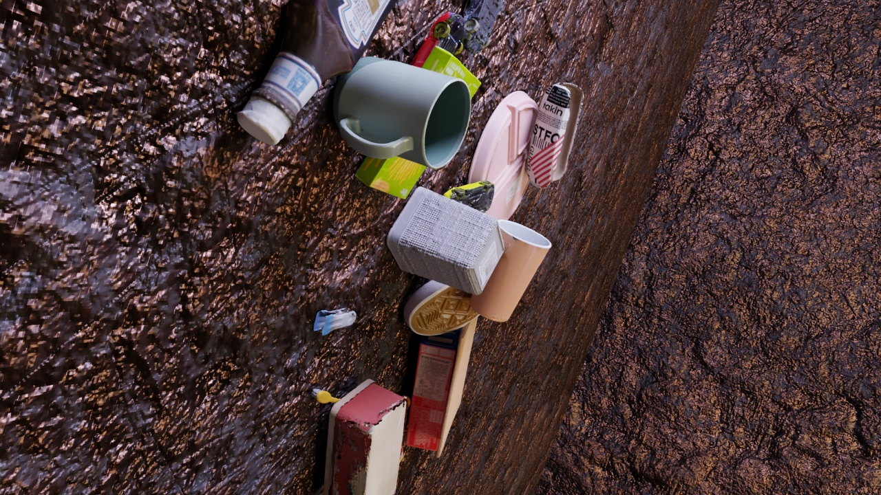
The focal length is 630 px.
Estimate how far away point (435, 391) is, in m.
0.954
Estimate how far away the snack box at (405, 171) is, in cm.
67.1
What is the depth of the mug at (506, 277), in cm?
85.0
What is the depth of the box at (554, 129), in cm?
100.0
